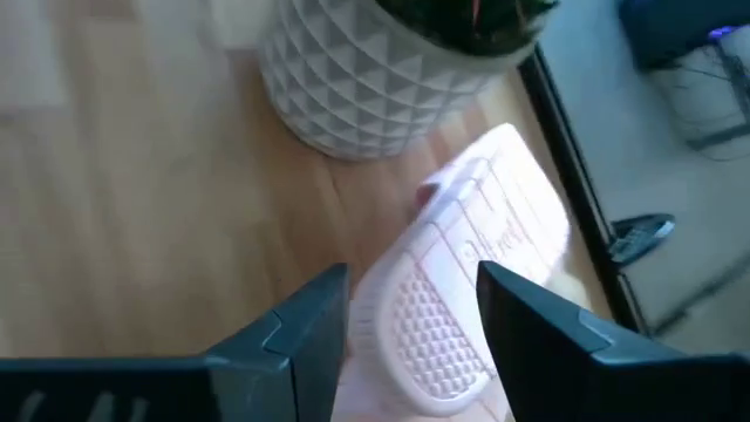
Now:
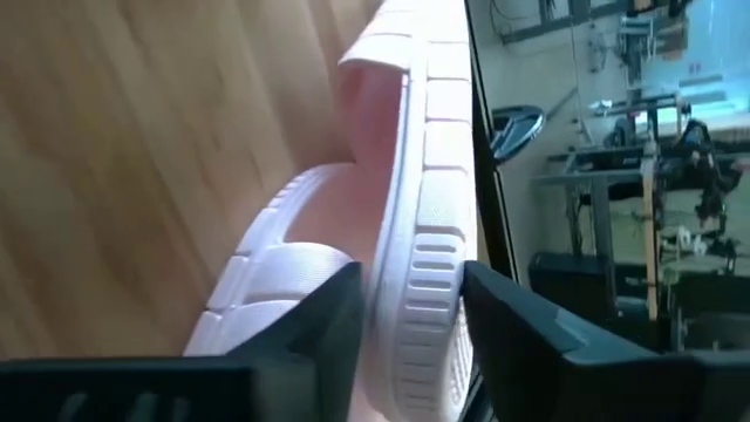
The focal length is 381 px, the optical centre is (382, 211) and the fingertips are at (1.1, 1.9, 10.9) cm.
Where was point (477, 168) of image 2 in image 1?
[593, 263]
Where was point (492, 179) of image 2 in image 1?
[617, 282]
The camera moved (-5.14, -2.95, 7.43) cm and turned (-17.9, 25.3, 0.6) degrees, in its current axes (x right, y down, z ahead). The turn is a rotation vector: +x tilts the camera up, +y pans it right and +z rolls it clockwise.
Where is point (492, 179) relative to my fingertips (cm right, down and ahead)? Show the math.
Same point in image 1: (617, 282)
Lens distortion: small
Without the rotation = (617, 282) rotated by (17.9, -25.3, -0.6) degrees = (423, 157)
Shift in x = 423 - 492 = -69 px
Pixels from centre = 423 - 382 = 41 px
Depth = (focal length * move right - pixels from centre * move ahead) / shift = (381 * (-5.14) - 41 * 7.43) / (-69) = (-1958.34 - 304.63) / (-69) = -2262.97 / (-69) = 32.8 cm
Right of the camera = (x - centre x) * depth / focal length = (492 - 382) * 32.8 / 381 = 9.5 cm
Down from the camera = (y - centre y) * depth / focal length = (179 - 211) * 32.8 / 381 = -2.8 cm
Offset = (right, down, depth) - fingertips = (9.5, -2.8, 32.8) - (1.1, 1.9, 10.9) = (8.4, -4.7, 21.9) cm
If I closed now, would that point be between the fingertips? no
